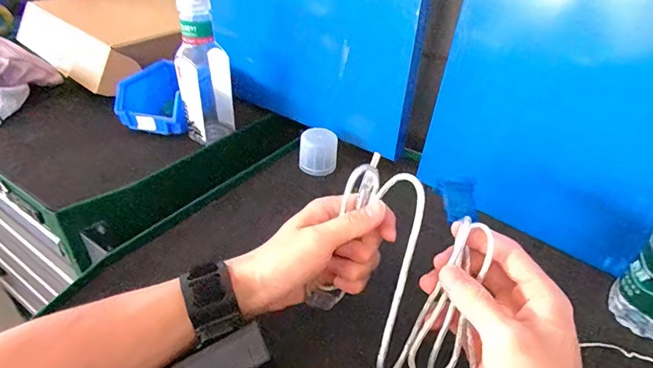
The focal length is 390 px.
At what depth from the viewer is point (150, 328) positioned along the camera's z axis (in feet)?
0.910

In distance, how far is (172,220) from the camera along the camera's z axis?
1.425ft

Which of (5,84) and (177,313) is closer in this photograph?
(177,313)

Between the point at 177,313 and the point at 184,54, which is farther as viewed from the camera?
the point at 184,54

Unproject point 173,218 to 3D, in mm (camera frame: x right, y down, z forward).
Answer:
(-169, 38, 434)

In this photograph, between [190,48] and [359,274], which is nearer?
[359,274]

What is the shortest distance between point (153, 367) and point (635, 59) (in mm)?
591

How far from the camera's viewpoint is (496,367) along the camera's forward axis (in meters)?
0.234

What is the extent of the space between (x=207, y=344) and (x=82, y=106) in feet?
2.175

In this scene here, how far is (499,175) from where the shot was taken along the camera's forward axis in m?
0.504

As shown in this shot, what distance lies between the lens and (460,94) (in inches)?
19.07

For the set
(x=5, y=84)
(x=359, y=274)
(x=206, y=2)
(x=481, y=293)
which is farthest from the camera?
(x=5, y=84)

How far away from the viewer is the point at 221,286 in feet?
0.960

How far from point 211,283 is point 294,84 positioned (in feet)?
1.236

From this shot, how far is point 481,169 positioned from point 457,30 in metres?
0.175

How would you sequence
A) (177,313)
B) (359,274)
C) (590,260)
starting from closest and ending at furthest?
(177,313) → (359,274) → (590,260)

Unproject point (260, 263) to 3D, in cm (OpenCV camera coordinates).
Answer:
(-4.9, 5.9, 29.3)

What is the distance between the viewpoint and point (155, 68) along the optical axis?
632 mm

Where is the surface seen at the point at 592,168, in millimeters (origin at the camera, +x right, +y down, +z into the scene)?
(311, -19, 459)

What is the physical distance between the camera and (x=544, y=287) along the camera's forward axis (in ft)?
0.850

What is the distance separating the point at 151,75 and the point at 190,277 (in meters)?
0.447

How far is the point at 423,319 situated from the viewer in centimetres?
28.8

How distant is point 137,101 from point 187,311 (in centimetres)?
42.9
